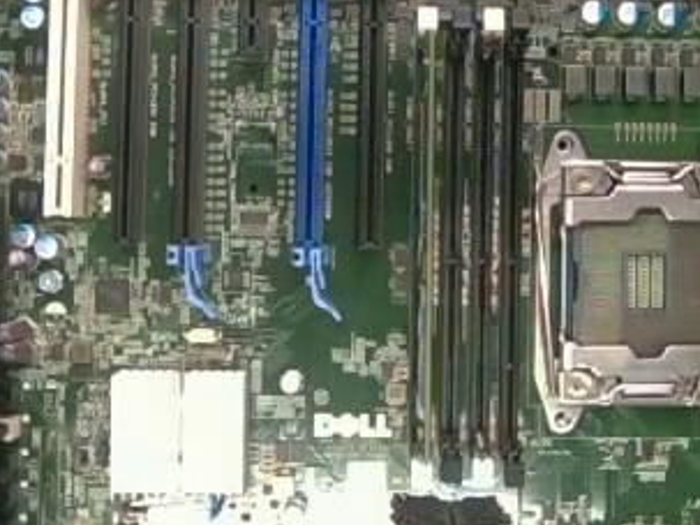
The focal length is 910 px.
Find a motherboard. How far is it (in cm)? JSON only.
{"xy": [440, 179], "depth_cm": 32.1}
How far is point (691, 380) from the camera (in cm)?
31.9
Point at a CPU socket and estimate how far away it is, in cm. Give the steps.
Location: (650, 318)
Edges: (647, 164), (650, 406)
Size in the image = √((650 - 647)² + (406 - 164)²) = 242 px
Actual size ≈ 8.5 cm
Distance = focal length · actual size / size in the image = 910 · 8.5 / 242 = 32.0 cm
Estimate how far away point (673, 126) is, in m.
0.326
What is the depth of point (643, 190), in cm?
31.7
